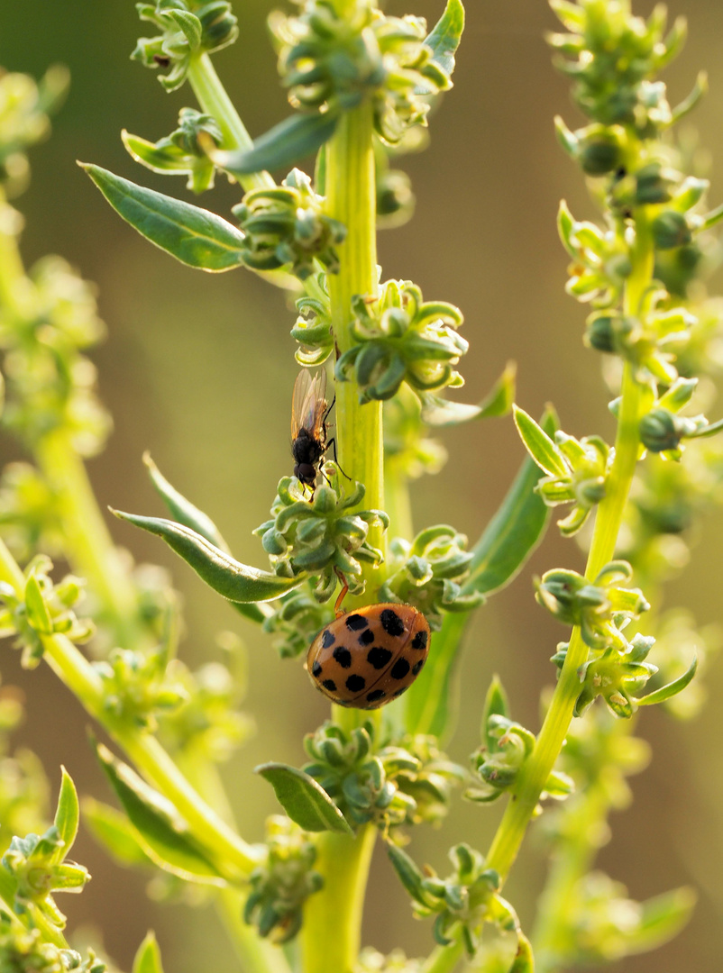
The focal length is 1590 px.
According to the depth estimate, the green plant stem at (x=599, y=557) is 72 mm from the camera.
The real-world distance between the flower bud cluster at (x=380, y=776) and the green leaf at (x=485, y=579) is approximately 14 mm.
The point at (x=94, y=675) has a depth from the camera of 87 mm.
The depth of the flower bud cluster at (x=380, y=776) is 75 mm.
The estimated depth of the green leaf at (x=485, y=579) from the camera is 84 mm.
